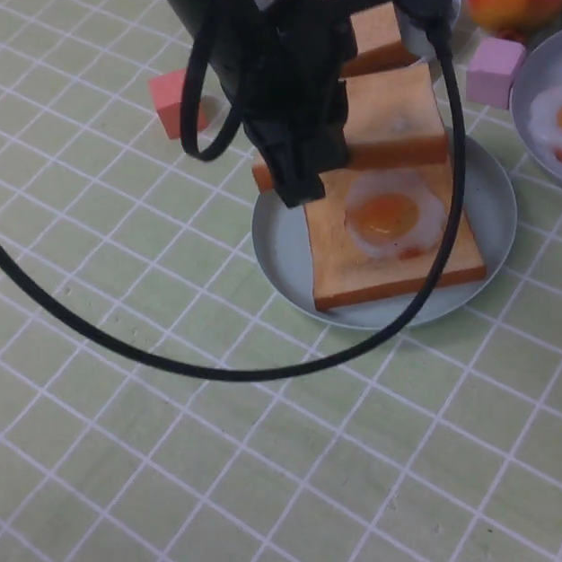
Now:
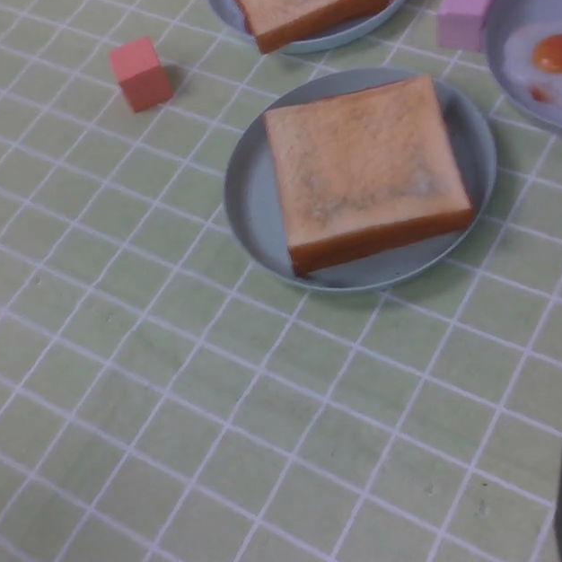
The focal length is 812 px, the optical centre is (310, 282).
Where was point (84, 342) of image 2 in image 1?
[108, 355]
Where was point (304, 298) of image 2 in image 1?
[324, 332]
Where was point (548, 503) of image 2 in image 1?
[552, 555]
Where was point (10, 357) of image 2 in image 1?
[35, 363]
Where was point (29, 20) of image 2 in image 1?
[77, 39]
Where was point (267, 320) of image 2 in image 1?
[287, 349]
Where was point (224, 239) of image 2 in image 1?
[250, 267]
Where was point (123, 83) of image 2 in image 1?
[161, 110]
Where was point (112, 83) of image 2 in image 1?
[150, 109]
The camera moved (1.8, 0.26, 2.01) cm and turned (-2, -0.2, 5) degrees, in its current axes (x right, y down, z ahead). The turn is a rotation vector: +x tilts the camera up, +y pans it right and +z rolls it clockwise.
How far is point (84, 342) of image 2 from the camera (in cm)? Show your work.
Same point in image 1: (108, 355)
Lens distortion: small
Corrected for the turn = (108, 355) rotated by (2, 0.2, -5) degrees = (117, 344)
Disparity in x = 117 - 84 = 33 px
Pixels from centre = 117 - 310 = -193 px
Depth = (focal length × move right - pixels from centre × move ahead) / disparity = (812 × 1.8 - (-193) × 2.01) / 33 = (1461.6 - (-387.93)) / 33 = 1849.53 / 33 = 56.0 cm
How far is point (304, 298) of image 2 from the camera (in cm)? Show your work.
Same point in image 1: (324, 332)
Lens distortion: small
Corrected for the turn = (324, 332) rotated by (2, 0.2, -5) degrees = (330, 302)
Disparity in x = 330 - 304 = 26 px
Pixels from centre = 330 - 310 = 20 px
Depth = (focal length × move right - pixels from centre × move ahead) / disparity = (812 × 1.8 - 20 × 2.01) / 26 = (1461.6 - 40.2) / 26 = 1421.4 / 26 = 54.7 cm
